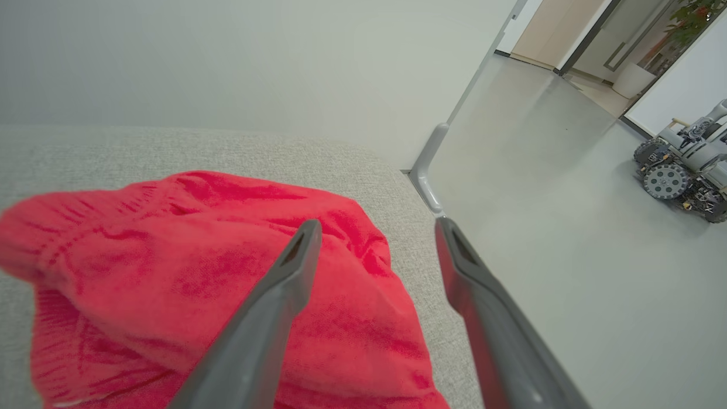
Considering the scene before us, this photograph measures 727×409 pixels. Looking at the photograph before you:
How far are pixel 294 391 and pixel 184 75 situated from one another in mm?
502

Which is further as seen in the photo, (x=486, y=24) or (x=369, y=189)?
(x=486, y=24)

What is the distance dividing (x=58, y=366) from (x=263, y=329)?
0.10 metres

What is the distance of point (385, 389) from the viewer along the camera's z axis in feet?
0.38

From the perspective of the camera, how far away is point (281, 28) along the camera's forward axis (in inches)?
18.02

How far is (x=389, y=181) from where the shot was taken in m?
0.30

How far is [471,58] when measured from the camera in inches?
25.72

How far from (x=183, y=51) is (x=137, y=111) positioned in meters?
0.13

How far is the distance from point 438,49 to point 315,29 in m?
0.27

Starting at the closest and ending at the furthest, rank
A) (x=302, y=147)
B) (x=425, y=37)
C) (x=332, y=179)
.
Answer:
(x=332, y=179), (x=302, y=147), (x=425, y=37)

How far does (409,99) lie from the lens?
675 mm

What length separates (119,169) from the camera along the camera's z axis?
0.19m

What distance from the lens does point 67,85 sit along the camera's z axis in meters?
0.40

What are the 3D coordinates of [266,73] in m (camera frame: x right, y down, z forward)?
(-0.170, -0.230, 0.503)

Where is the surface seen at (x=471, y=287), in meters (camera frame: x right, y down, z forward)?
(0.029, 0.022, 0.077)

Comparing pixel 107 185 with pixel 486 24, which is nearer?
pixel 107 185

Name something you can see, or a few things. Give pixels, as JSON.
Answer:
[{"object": "crumpled cloth", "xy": [197, 275]}]

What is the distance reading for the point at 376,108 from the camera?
659mm
